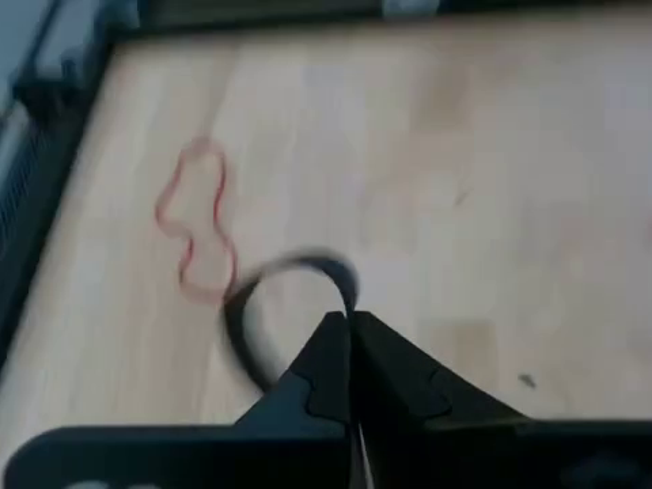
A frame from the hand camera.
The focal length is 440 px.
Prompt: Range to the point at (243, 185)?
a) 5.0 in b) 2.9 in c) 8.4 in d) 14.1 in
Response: d)

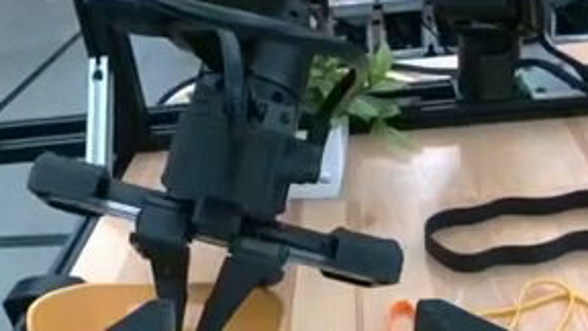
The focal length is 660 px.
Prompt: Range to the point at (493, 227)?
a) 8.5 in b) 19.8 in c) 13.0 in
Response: b)

